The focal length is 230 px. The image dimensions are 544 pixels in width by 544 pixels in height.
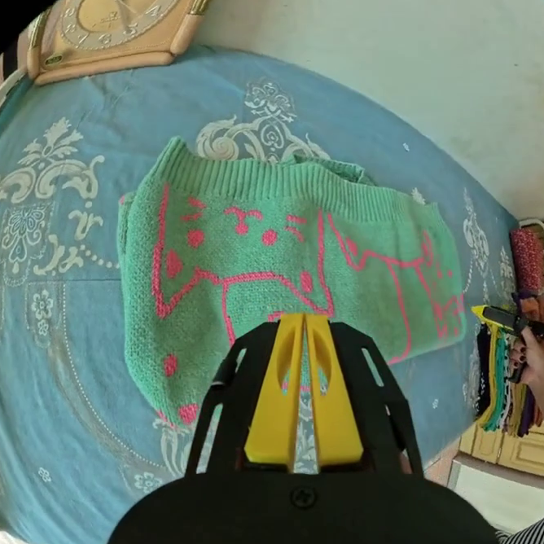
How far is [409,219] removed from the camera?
1.355 feet

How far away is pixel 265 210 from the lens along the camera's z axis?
1.009 ft

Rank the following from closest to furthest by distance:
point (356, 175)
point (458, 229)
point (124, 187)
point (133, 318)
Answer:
point (133, 318)
point (124, 187)
point (356, 175)
point (458, 229)

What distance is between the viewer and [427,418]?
0.372m

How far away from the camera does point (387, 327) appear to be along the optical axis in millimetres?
310

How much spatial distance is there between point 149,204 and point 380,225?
0.354m

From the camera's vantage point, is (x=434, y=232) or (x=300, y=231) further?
(x=434, y=232)

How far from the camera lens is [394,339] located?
1.014 feet

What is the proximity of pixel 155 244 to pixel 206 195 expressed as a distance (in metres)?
0.099

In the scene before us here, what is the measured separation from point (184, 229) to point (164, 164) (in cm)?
9.1

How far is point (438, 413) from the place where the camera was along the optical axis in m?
0.390

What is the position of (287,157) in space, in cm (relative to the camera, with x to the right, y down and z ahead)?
(2.1, -20.4, 38.8)

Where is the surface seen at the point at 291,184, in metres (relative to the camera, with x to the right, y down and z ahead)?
(0.026, -0.128, 0.327)

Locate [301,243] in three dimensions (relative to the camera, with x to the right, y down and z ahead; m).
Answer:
(0.038, -0.038, 0.302)

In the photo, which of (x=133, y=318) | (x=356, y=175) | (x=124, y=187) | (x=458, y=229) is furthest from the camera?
(x=458, y=229)

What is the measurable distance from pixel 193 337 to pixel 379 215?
0.355 metres

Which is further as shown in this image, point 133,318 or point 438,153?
point 438,153

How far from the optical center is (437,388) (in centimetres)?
40.1

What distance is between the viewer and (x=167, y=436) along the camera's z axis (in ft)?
0.754

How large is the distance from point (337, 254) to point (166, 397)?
279 mm

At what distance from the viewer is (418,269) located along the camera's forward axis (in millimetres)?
385

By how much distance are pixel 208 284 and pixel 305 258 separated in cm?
12.5

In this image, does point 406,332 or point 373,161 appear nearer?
point 406,332
